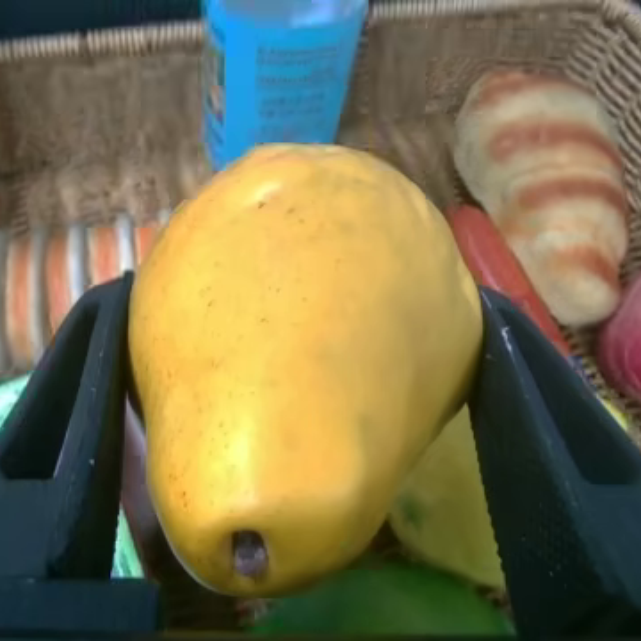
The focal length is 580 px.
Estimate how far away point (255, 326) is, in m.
0.088
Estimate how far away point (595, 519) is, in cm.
8.1
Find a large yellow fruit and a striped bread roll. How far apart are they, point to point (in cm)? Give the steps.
Large yellow fruit: at (298, 357), depth ≈ 8.5 cm
Striped bread roll: at (547, 170), depth ≈ 23.5 cm
Offset in the image plane ≈ 13.3 cm
Depth offset = 23.5 - 8.5 = 15.0 cm
Straight-line distance = √(offset in the image plane² + depth offset²) = √(13.3² + 15.0²) = 20.0 cm
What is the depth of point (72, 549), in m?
0.078
